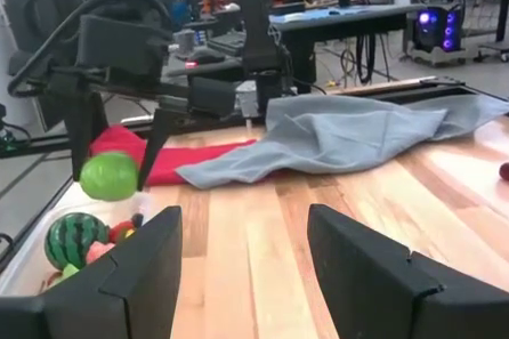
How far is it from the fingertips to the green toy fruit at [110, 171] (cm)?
21.1

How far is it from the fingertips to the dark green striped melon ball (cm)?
28.8

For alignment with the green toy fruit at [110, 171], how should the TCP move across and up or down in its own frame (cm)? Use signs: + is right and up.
(-9.3, -6.2)

